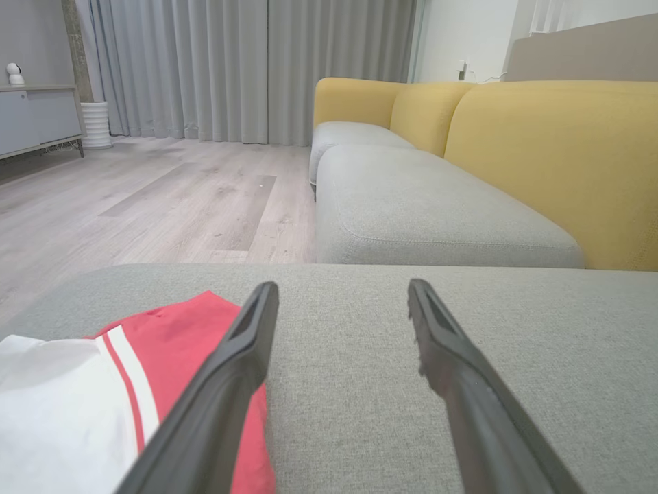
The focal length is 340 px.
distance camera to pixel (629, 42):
1.00 metres
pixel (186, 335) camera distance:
0.24 metres
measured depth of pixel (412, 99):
2.18 metres
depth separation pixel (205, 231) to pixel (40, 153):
1.13 metres
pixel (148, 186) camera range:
2.02 metres
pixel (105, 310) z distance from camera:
0.35 metres
